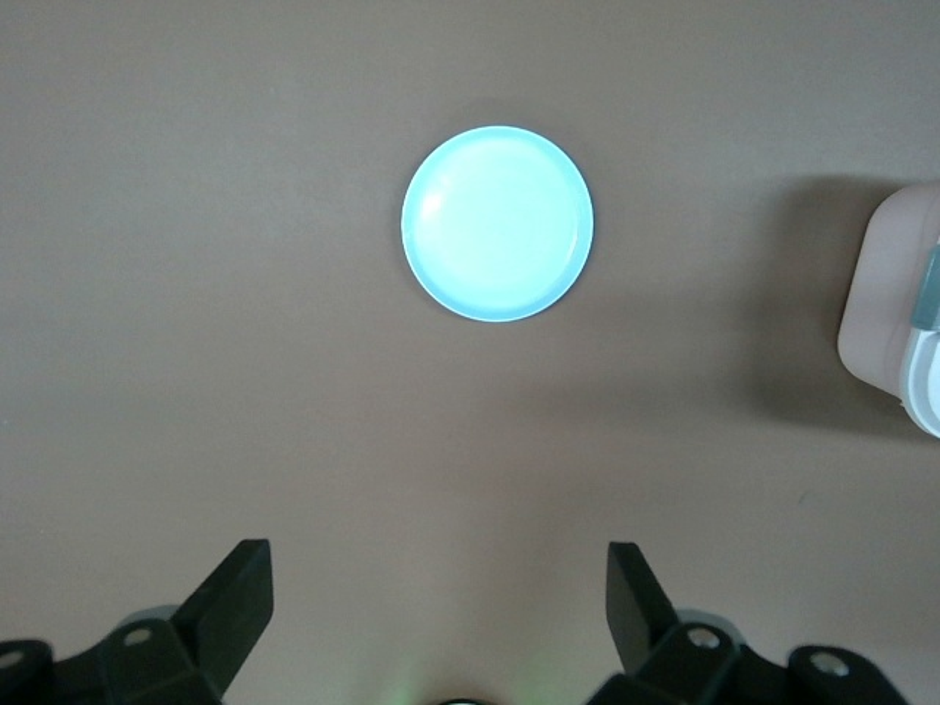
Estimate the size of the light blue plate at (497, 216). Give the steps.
Real span ≈ 18.5 cm
Edges: (497, 127), (497, 320)
Span in the image = 320 - 127 = 193 px
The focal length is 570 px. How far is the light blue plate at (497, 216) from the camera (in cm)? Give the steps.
Distance = focal length · real span / span in the image = 570 · 18.5 / 193 = 54.6 cm
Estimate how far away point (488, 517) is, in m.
0.633
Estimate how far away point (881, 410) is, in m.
0.603
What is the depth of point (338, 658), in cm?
67.3
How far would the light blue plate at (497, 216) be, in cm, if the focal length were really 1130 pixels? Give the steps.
Distance = focal length · real span / span in the image = 1130 · 18.5 / 193 = 108.3 cm
